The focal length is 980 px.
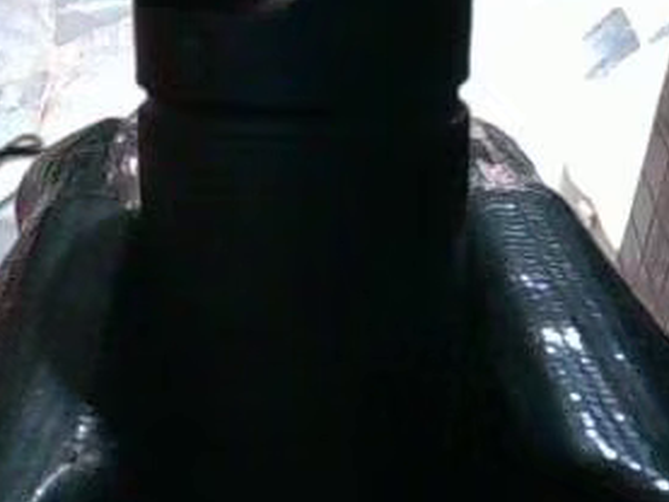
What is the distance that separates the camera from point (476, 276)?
6.9 cm

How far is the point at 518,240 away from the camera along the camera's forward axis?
71 mm

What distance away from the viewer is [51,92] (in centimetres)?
140.2

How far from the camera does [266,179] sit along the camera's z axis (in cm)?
6.1

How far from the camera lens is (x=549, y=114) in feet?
4.431

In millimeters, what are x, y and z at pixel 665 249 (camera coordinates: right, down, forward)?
(243, -4, 768)

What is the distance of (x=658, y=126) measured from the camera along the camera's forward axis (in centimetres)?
78.6

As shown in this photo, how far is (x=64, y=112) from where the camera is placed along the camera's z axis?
4.492 ft

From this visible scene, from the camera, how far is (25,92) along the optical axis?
140.2 cm

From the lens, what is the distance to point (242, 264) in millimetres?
62
